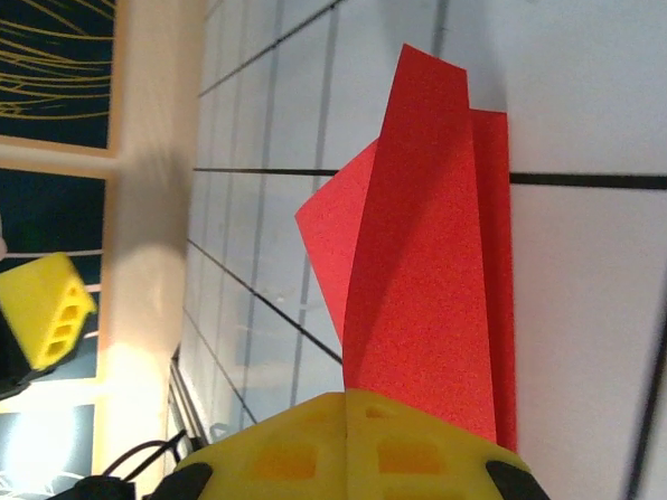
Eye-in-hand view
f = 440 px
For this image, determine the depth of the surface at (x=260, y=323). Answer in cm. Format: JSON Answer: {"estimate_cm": 35.5}
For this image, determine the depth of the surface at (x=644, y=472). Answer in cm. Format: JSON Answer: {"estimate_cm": 10.7}
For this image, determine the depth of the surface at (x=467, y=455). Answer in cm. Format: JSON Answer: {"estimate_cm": 6.4}
